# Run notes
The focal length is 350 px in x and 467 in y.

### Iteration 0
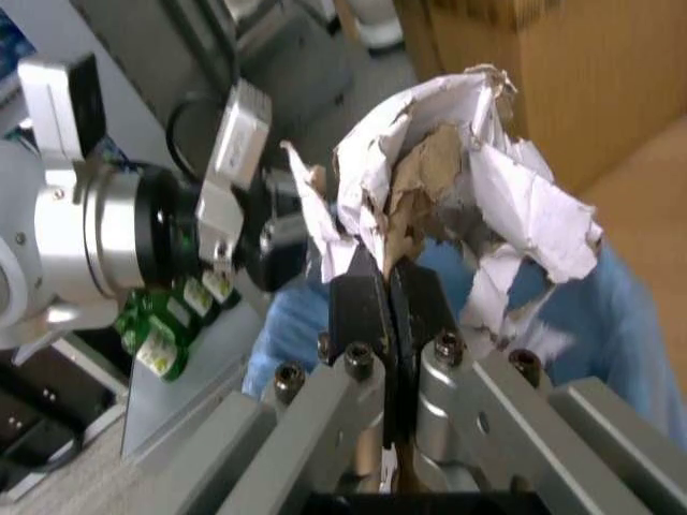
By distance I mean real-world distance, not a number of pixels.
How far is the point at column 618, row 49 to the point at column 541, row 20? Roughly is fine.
about 7 inches


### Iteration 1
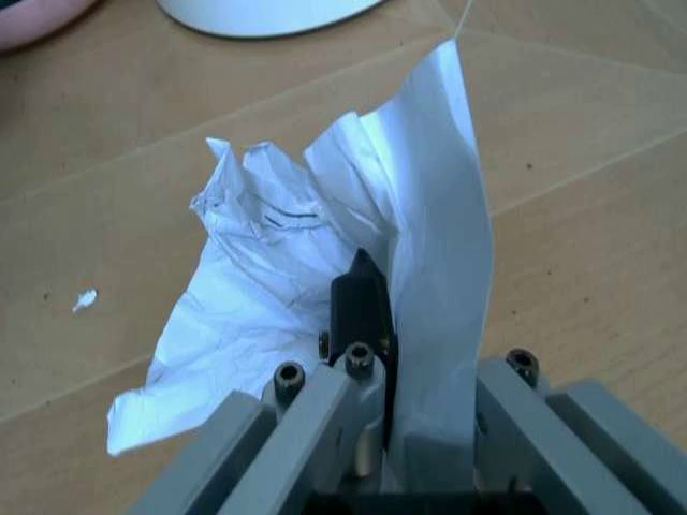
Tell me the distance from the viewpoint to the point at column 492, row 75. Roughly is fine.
about 10 inches

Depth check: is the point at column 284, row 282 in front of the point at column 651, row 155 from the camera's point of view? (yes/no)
yes

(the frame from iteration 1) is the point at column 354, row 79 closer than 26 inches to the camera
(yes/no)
yes

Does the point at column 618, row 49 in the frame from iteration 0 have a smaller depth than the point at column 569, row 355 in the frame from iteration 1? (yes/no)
no

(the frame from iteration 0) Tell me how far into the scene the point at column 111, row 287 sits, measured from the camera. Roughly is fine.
about 9 inches

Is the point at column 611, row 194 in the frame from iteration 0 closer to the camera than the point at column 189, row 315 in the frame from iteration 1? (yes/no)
no

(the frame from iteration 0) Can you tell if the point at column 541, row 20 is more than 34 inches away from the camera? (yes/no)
no

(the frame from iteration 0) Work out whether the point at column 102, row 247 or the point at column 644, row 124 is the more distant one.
the point at column 644, row 124

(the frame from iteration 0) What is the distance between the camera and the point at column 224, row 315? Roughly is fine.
about 31 inches

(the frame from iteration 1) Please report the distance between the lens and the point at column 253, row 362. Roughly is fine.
about 6 inches

